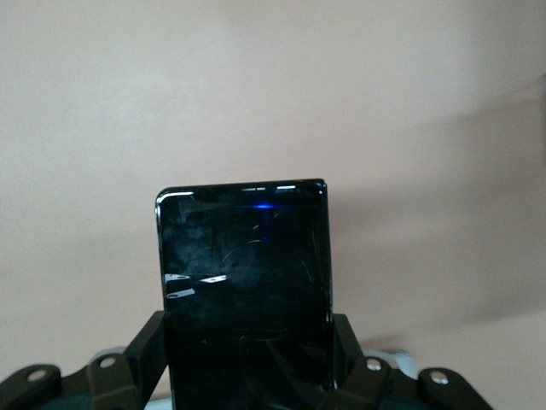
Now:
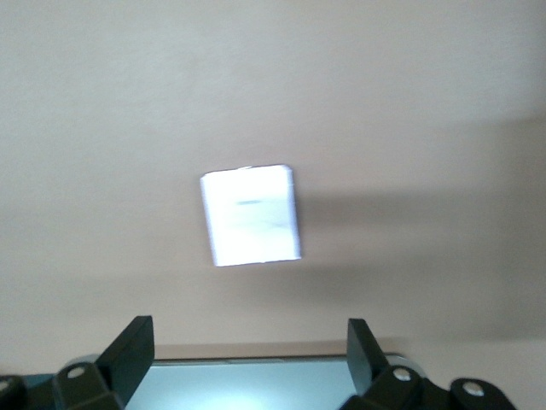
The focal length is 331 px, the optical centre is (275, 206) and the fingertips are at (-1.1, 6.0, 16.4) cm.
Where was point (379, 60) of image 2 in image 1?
[335, 78]
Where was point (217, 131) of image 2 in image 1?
[195, 163]
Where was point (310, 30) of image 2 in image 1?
[266, 59]
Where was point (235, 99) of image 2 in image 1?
[207, 131]
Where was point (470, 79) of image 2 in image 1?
[420, 84]
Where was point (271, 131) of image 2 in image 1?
[247, 156]
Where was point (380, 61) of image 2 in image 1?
[336, 79]
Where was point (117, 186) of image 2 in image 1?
[103, 230]
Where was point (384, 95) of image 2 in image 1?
[346, 108]
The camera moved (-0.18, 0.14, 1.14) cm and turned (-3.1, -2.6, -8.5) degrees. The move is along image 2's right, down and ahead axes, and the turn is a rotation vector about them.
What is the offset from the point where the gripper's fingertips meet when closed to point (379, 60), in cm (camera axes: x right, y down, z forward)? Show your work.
Match in image 1: (335, 78)
Lens distortion: small
Corrected for the turn = (335, 78) rotated by (3.1, 2.6, 8.5) degrees = (372, 67)
Disparity in x = 372 - 379 = -7 px, too small to triangulate
Depth by eye ≈ 27.6 cm
Right of the camera = (x - centre x) * depth / focal length = (379 - 275) * 27.6 / 331 = 8.7 cm
Down from the camera = (y - centre y) * depth / focal length = (60 - 206) * 27.6 / 331 = -12.2 cm
From the fingertips = (right, down, depth) - fingertips = (8.7, -12.2, 27.6) - (-1.1, 6.0, 16.4) = (9.8, -18.2, 11.2) cm
Would closing now pinch that exact spot? no
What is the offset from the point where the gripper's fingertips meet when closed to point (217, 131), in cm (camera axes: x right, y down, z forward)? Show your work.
Match in image 1: (195, 163)
Lens distortion: small
Corrected for the turn = (195, 163) rotated by (3.1, 2.6, 8.5) degrees = (219, 135)
Disparity in y = 135 - 131 = 4 px, too small to triangulate
Depth by eye ≈ 28.9 cm
Right of the camera = (x - centre x) * depth / focal length = (217 - 275) * 28.9 / 331 = -5.1 cm
Down from the camera = (y - centre y) * depth / focal length = (131 - 206) * 28.9 / 331 = -6.5 cm
From the fingertips = (right, down, depth) - fingertips = (-5.1, -6.5, 28.9) - (-1.1, 6.0, 16.4) = (-4.0, -12.5, 12.5) cm
Would closing now pinch that exact spot? no
